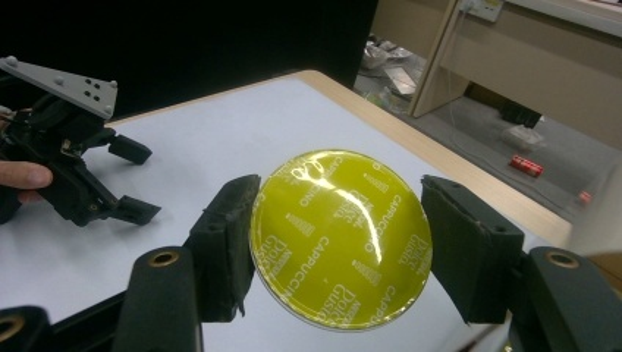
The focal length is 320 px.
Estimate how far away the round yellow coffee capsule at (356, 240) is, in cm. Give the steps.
True size ~ 4.9 cm
Edge pixels: (251, 240), (430, 240)
Size in pixels = 430 - 251 = 179 px
Distance = focal length * true size / size in pixels = 320 * 4.9 / 179 = 8.8 cm
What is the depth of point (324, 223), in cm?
8.5
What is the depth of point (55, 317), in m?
0.245
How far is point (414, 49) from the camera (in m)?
1.676
